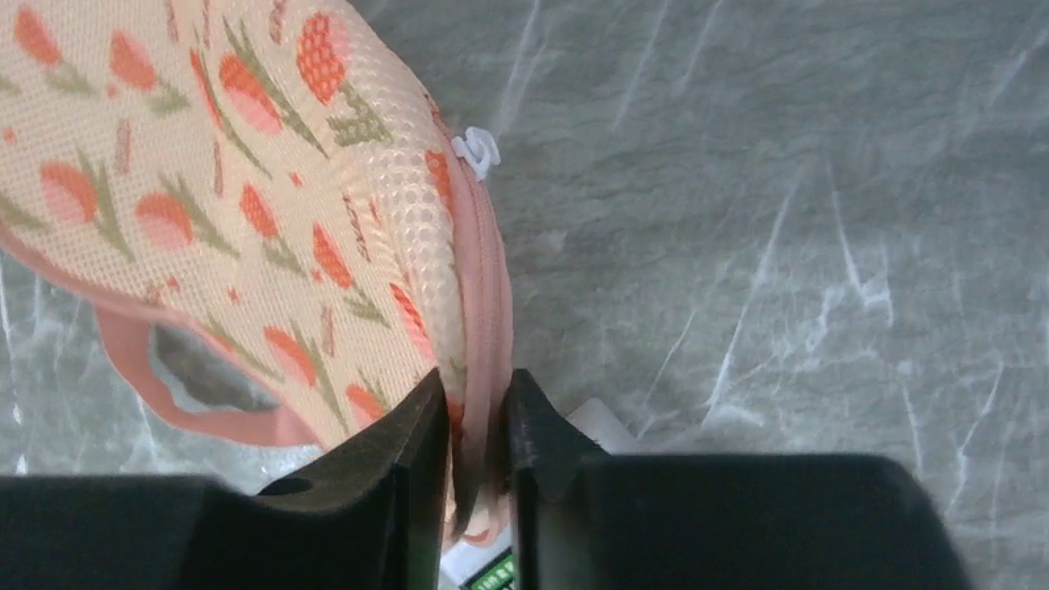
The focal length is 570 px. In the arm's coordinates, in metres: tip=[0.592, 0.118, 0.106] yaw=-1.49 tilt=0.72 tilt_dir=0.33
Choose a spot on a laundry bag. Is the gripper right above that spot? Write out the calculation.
Laundry bag: at (203, 157)
Spot straight below the gripper: (480, 377)
Offset right in the image ~ -0.130 m
Offset up in the image ~ 0.064 m
Image right, in the arm's axes = (cos(yaw), sin(yaw)) = (cos(-1.49), sin(-1.49)) = (0.081, -0.997)
Image up, in the arm's axes = (-sin(yaw), cos(yaw)) = (0.997, 0.081)
Move = offset right * image right + offset up * image up = -0.130 * (0.081, -0.997) + 0.064 * (0.997, 0.081) = (0.053, 0.135) m
Target = tip + move = (0.592, 0.118) + (0.053, 0.135) = (0.645, 0.253) m
Length of the move = sqrt(0.053**2 + 0.135**2) = 0.145 m
Lined up (within 0.02 m)? 0.145 >= 0.02, so no
